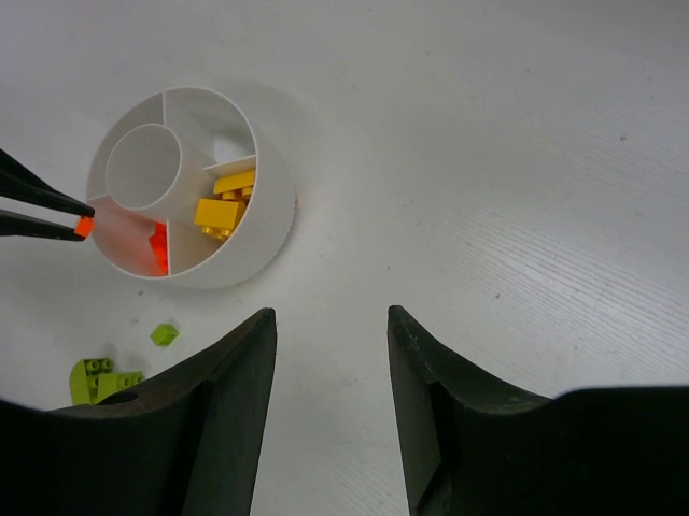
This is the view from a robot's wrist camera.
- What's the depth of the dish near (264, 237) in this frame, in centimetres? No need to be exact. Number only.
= 31
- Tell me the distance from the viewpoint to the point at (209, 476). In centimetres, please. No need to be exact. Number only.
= 8
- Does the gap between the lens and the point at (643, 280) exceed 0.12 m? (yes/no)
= Yes
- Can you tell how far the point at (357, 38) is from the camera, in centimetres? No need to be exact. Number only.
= 39
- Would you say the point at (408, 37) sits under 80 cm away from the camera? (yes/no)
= Yes
